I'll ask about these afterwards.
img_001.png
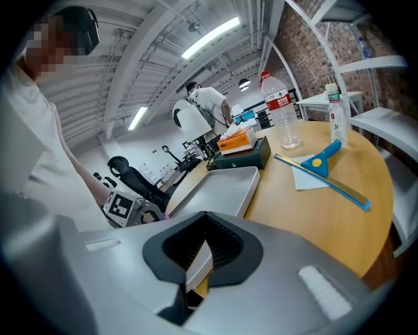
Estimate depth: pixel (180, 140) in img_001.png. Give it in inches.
161.2
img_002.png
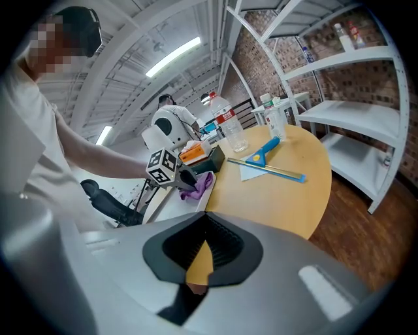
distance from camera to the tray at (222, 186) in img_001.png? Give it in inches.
12.8
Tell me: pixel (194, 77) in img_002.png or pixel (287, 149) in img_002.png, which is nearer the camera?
pixel (287, 149) in img_002.png
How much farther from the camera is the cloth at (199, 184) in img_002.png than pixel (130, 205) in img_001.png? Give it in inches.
4.6
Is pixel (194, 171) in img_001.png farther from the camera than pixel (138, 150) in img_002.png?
nope
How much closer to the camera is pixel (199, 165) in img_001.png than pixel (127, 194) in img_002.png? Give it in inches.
74.1
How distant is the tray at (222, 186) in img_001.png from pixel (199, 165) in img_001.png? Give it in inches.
16.4
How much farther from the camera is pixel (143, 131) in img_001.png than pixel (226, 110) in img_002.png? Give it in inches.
109.8
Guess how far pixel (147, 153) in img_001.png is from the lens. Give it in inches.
124.1
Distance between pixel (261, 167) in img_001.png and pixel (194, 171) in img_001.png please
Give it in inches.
17.2
